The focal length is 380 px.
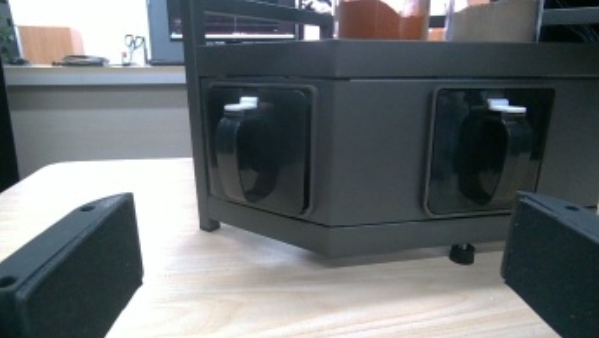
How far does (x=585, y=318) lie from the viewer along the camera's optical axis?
0.256 feet

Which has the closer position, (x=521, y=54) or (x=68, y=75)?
(x=521, y=54)

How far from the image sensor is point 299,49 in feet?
0.771

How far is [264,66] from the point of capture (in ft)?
0.814

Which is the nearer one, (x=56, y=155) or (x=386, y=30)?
(x=386, y=30)

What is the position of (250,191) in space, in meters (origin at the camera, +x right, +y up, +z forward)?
(-0.032, -0.015, 0.244)

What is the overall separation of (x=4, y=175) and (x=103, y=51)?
244.5cm

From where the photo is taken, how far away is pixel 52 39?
311.6cm

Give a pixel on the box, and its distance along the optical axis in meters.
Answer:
(375,146), 0.243 meters

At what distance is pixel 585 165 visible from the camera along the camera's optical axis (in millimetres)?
293

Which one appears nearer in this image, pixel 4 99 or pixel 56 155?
pixel 4 99

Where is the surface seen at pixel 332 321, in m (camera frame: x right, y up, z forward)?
(0.018, -0.086, 0.209)

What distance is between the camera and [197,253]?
0.934 feet

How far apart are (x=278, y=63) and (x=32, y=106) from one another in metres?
1.555

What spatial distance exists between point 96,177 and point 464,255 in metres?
0.442

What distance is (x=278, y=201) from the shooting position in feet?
0.856

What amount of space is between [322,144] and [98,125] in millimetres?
1512

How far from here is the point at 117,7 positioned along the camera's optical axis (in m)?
3.157
